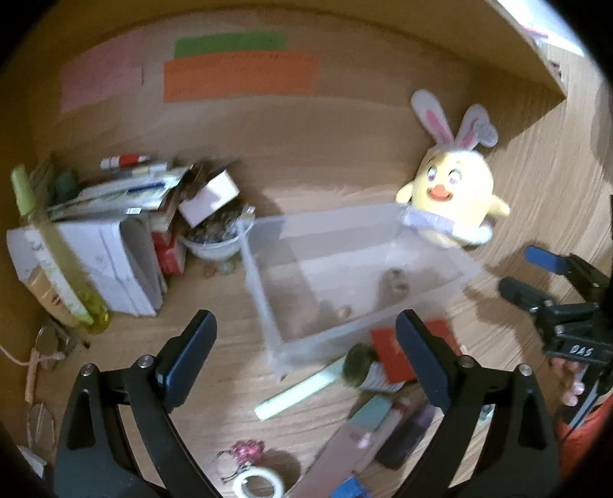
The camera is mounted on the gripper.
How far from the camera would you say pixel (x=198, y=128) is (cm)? I'd say 26.5 centimeters.
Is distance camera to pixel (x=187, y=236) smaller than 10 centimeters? No
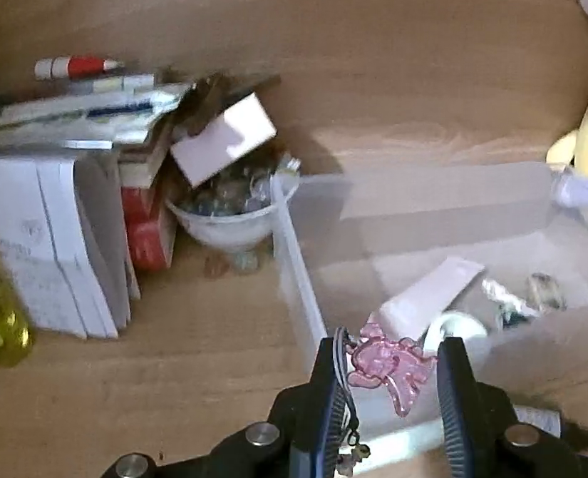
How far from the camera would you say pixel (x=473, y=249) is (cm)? I'd say 35.4 centimeters.
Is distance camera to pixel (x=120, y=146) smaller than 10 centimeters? No
